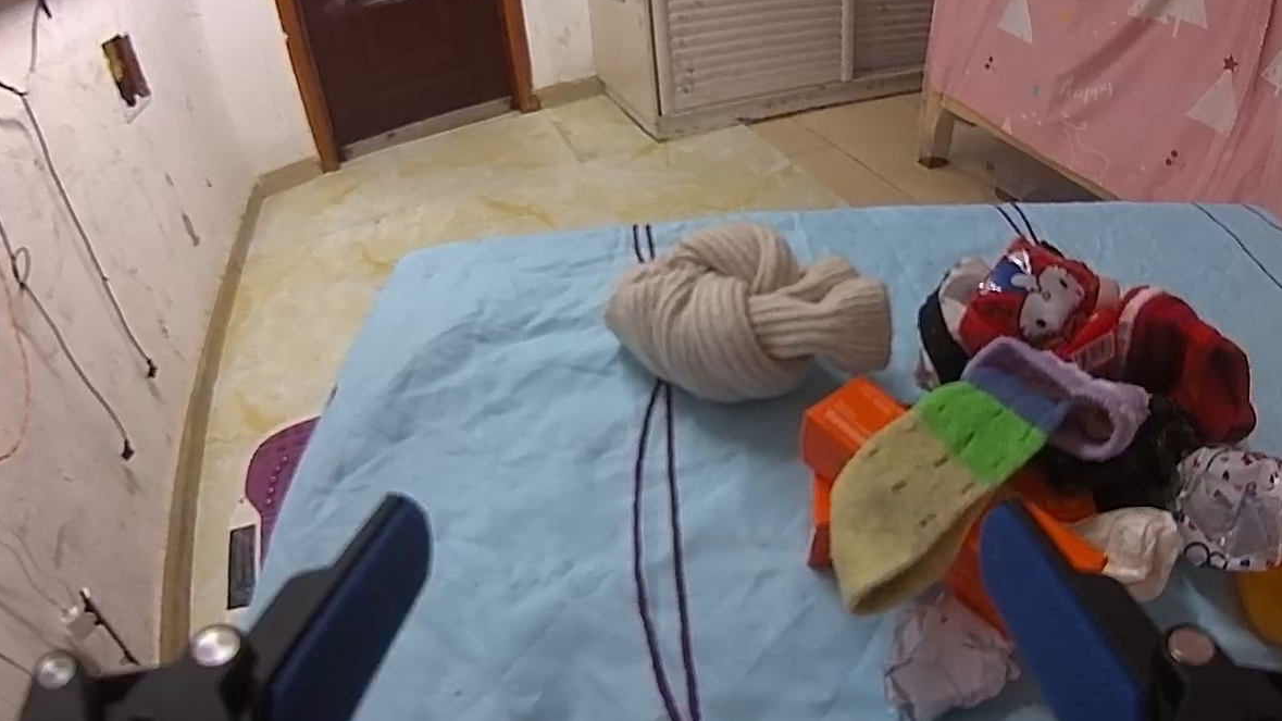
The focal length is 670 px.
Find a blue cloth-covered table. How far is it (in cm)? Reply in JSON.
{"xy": [497, 467], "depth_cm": 23.1}
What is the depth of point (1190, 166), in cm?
116.5
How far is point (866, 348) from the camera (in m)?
0.213
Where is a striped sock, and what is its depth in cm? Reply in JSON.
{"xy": [932, 488], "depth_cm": 15.3}
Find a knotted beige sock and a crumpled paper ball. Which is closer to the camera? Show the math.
Knotted beige sock: pixel (747, 320), depth ≈ 22.7 cm
Crumpled paper ball: pixel (943, 662), depth ≈ 14.4 cm
Comparison: 14.4 < 22.7
Closer: crumpled paper ball
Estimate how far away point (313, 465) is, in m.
0.226
